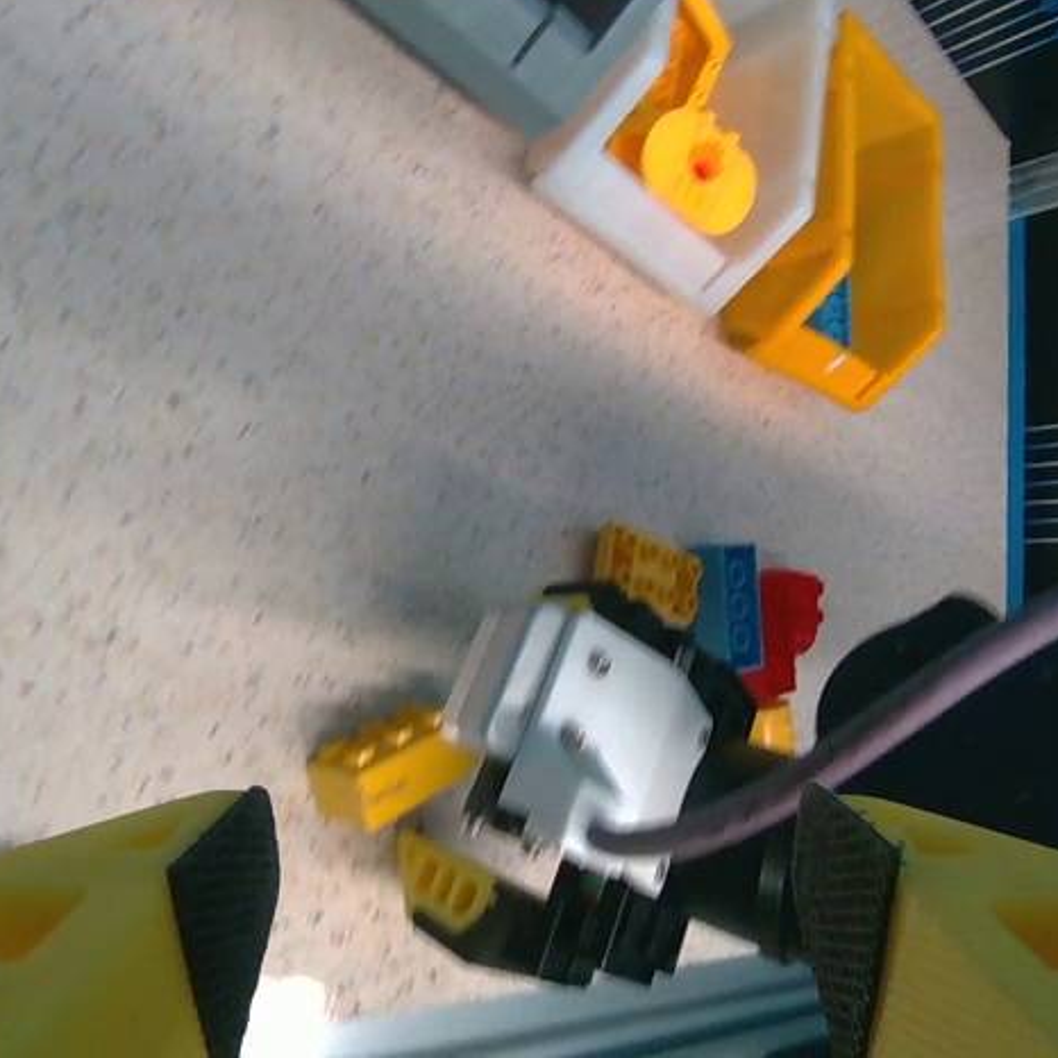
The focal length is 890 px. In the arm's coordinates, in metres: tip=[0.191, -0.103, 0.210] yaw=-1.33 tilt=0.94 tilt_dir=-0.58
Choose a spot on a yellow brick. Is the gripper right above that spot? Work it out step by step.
Yellow brick: pixel (643, 573)
Going straight down, the gripper lands at: (10, 696)
Offset right in the picture ≈ 0.247 m
Offset up in the picture ≈ 0.041 m
Picture right, in the arm's axes = (cos(yaw), sin(yaw)) = (cos(-1.33), sin(-1.33)) = (0.238, -0.971)
Picture up, in the arm's axes = (-sin(yaw), cos(yaw)) = (0.971, 0.238)
Move = offset right × picture right + offset up × picture up = 0.247 × (0.238, -0.971) + 0.041 × (0.971, 0.238) = (0.099, -0.230) m
Target = tip + move = (0.191, -0.103) + (0.099, -0.230) = (0.290, -0.333) m
Length of the move = √(0.099² + (-0.230)²) = 0.250 m
Lined up (within 0.02 m)? 0.250 ≥ 0.02, so no
